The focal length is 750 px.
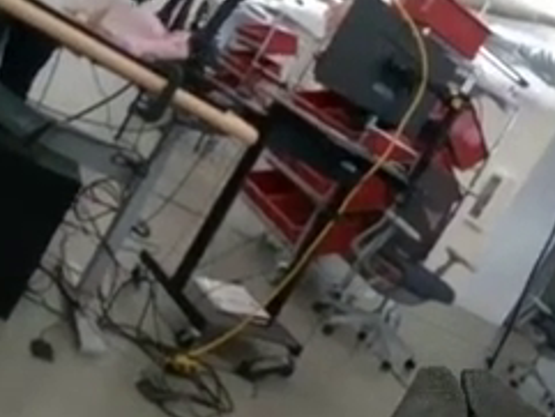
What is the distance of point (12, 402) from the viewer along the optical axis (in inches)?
77.30

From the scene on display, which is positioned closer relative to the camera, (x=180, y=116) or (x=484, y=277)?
(x=180, y=116)

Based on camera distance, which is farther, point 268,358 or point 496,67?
point 496,67

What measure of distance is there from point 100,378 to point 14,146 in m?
0.713

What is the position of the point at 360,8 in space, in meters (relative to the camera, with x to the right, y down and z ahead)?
(0.313, -0.730, 2.794)

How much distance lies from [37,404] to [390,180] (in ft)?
5.519

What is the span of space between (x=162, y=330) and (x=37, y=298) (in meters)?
0.508

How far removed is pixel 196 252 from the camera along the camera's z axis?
121.12 inches

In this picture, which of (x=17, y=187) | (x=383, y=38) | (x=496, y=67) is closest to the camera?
(x=17, y=187)

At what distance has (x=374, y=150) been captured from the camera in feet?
9.949

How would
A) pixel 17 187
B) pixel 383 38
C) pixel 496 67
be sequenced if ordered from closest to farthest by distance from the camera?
pixel 17 187 → pixel 383 38 → pixel 496 67

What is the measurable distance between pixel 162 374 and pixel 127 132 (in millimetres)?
811

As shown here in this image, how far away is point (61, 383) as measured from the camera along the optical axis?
2168mm

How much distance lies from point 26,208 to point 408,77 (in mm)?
1453

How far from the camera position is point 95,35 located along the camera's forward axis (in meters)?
2.095

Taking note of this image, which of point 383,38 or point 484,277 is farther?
point 484,277

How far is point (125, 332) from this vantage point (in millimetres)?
2735

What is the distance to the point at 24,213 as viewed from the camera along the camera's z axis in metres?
2.241

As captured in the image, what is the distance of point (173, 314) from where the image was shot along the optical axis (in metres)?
3.050

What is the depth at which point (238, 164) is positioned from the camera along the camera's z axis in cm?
294.0

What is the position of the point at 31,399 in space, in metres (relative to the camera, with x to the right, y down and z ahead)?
(-0.630, 0.500, 2.018)

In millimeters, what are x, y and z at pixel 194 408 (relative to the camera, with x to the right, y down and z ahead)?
(-266, 661, 2479)

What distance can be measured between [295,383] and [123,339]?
33.95 inches
